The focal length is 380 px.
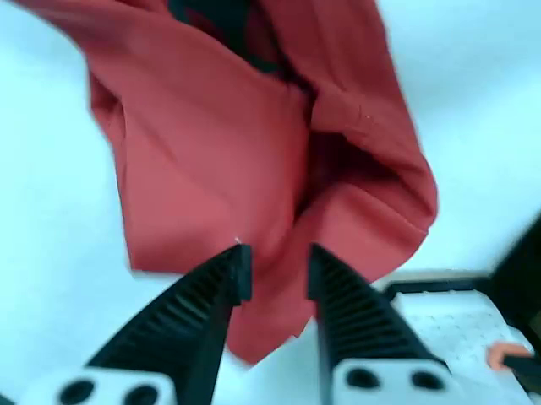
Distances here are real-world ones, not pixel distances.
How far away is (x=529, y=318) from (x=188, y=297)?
0.712ft

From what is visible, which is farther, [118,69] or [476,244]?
[476,244]

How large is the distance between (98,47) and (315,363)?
0.745 ft

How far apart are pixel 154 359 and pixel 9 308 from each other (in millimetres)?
230

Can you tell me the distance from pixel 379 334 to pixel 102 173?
0.180 m

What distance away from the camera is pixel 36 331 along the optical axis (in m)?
0.260

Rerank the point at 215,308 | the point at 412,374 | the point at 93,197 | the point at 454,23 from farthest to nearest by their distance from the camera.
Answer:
1. the point at 93,197
2. the point at 454,23
3. the point at 215,308
4. the point at 412,374

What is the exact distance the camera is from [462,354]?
230 mm

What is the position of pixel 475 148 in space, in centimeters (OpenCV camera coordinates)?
(10.8, -2.9, 20.2)

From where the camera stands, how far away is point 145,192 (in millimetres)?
203

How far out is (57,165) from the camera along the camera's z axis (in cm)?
21.4

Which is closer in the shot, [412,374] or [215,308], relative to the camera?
[412,374]

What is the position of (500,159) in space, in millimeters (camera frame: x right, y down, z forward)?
(122, -23, 203)

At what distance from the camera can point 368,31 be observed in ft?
0.563

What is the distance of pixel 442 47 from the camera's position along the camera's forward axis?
184mm

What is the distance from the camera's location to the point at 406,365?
78 millimetres

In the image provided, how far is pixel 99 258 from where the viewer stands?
0.237m

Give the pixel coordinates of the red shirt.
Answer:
[212,169]
